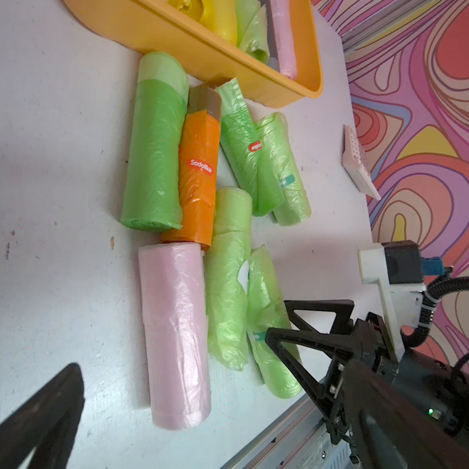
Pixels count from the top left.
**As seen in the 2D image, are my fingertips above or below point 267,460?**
In the 2D image, the fingertips are above point 267,460.

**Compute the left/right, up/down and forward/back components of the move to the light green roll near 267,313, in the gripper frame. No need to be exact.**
Using the gripper's own axes, the move from the fingertips to the light green roll near 267,313 is 61 millimeters right, 109 millimeters down and 146 millimeters forward.

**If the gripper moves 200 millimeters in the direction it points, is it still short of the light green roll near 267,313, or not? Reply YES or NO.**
NO

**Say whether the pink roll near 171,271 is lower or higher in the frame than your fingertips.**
In the frame, the pink roll near 171,271 appears higher than the fingertips.

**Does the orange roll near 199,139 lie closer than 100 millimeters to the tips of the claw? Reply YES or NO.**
NO

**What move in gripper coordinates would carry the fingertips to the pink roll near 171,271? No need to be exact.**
In the end effector's own frame, reaching the pink roll near 171,271 takes a move of 30 millimeters left, 30 millimeters down and 106 millimeters forward.

